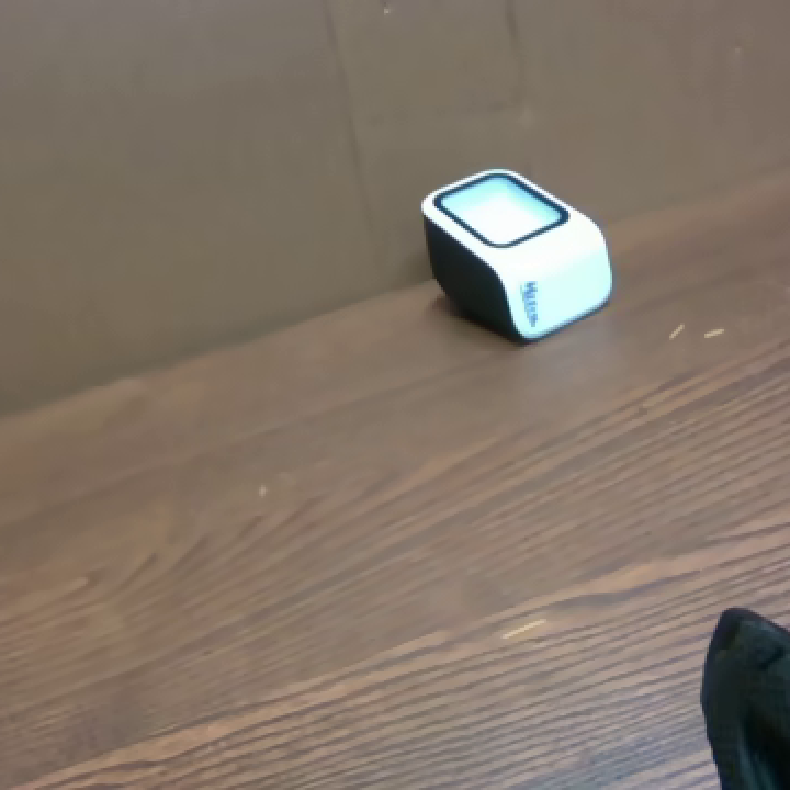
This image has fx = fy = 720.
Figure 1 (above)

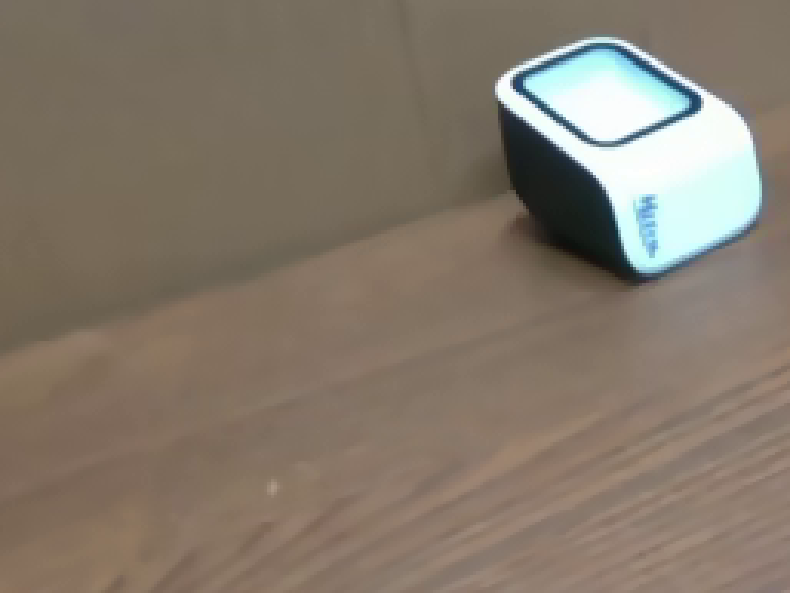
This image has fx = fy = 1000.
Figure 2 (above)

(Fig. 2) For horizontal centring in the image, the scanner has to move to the left.
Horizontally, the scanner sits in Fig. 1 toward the right.
